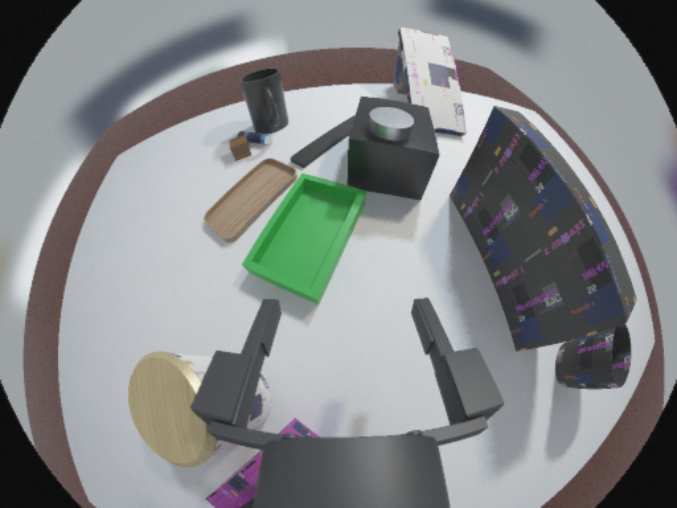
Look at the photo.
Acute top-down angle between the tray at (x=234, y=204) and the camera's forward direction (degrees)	36
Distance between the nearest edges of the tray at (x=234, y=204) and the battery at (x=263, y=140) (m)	0.044
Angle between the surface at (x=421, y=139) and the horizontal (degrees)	0
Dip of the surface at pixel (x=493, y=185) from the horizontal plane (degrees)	90
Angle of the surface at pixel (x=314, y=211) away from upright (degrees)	90
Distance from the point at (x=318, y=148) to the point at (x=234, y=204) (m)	0.144
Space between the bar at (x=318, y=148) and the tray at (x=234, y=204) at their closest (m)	0.013
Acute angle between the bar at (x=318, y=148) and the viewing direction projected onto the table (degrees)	40
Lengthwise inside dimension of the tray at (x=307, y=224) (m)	0.118
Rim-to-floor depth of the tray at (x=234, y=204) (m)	0.008
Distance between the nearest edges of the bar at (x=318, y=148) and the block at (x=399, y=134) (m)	0.016
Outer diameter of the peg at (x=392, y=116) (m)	0.049
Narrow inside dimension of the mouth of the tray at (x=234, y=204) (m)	0.063
